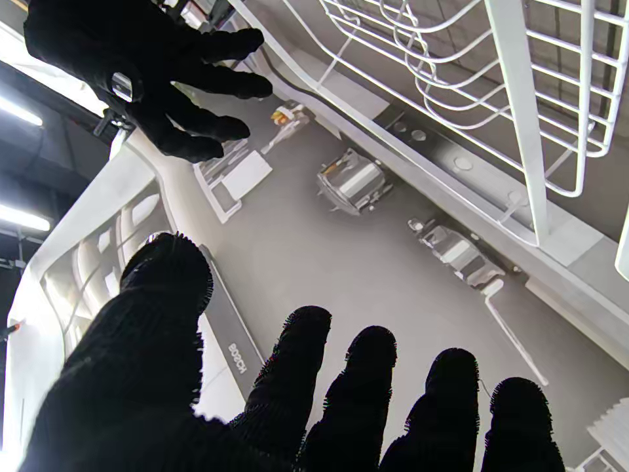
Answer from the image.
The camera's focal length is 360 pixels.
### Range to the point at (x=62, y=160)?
4.13 m

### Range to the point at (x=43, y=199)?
3.90 m

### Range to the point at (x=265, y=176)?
0.72 m

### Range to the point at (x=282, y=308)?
0.55 m

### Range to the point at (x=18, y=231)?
3.42 m

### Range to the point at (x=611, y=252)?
0.40 m

